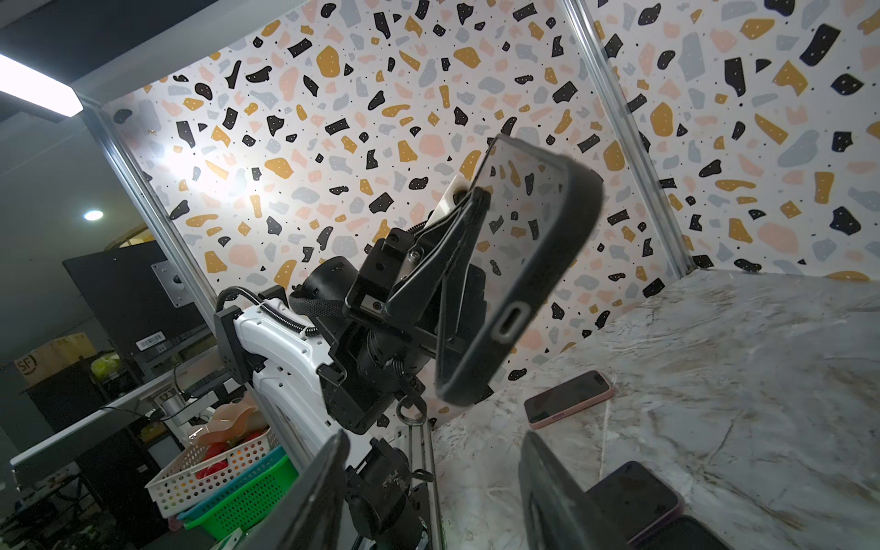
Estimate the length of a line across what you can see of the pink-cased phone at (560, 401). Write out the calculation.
Actual size ≈ 14.7 cm
Edge pixels: (527, 416), (607, 381)
Size in the image = √((607 - 527)² + (416 - 381)²) = 87 px
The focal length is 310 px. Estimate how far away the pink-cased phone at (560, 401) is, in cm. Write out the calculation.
Depth = focal length · actual size / size in the image = 310 · 14.7 / 87 = 52.4 cm
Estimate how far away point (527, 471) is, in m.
0.085
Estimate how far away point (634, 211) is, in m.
0.765
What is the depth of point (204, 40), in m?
0.690
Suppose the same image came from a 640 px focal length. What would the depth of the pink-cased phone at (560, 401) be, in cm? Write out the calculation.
Depth = focal length · actual size / size in the image = 640 · 14.7 / 87 = 108.1 cm
